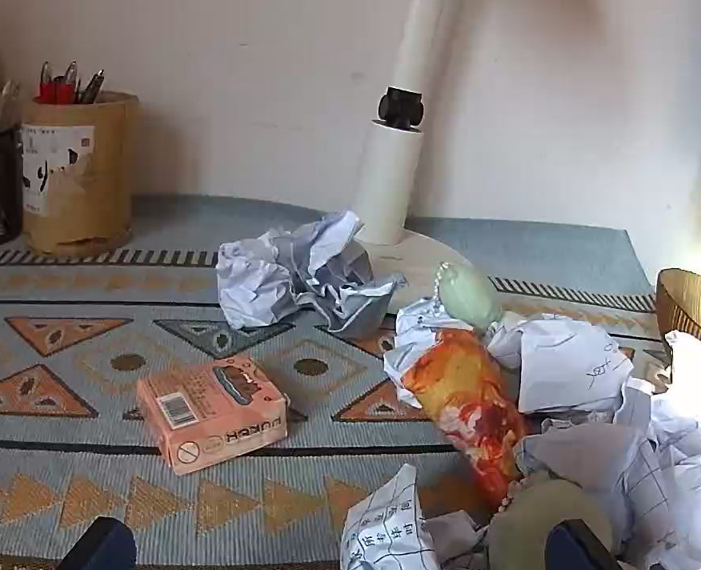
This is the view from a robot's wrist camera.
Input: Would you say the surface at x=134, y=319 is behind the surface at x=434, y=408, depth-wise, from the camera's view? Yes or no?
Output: Yes.
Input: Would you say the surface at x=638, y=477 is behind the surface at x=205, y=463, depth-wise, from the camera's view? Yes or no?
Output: No.
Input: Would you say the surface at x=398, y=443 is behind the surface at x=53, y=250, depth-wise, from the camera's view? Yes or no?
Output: No.
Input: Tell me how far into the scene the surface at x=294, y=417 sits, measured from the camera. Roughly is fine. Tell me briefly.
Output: I'd say 22 cm.
